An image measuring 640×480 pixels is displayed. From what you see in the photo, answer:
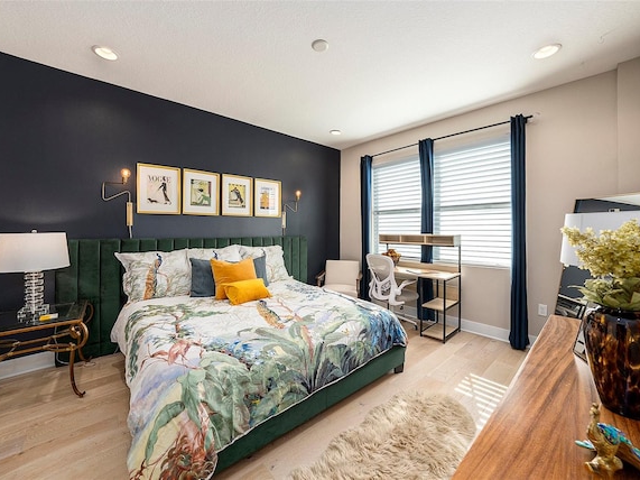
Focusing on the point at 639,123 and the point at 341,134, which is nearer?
the point at 639,123

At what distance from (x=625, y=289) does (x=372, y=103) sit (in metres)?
2.88

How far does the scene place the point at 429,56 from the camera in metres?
2.33

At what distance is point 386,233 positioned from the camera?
424 cm

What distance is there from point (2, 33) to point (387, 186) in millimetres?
4212

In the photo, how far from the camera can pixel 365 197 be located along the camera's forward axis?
4462mm

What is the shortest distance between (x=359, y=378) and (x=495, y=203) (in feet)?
8.35

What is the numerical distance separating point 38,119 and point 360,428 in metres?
3.64

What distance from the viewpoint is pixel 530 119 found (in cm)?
303

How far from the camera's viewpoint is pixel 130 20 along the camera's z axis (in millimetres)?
1884

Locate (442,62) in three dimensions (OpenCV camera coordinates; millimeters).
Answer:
(1036, -1516, 2415)

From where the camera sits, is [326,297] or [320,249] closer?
[326,297]

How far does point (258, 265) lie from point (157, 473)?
2099 millimetres

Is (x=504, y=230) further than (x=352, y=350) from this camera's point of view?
Yes

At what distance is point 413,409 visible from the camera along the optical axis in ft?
6.60

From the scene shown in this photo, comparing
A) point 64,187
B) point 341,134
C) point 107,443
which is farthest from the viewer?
point 341,134

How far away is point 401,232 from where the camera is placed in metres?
4.23

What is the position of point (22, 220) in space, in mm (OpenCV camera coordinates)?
(-2588, -173, 2336)

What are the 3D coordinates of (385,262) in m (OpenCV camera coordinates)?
(0.78, 0.28, 3.43)

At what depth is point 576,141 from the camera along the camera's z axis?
2.78 meters

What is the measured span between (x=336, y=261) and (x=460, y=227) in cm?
181

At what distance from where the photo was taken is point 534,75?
266 cm

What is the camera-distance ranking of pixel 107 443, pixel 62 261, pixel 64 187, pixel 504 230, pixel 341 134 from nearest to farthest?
1. pixel 107 443
2. pixel 62 261
3. pixel 64 187
4. pixel 504 230
5. pixel 341 134
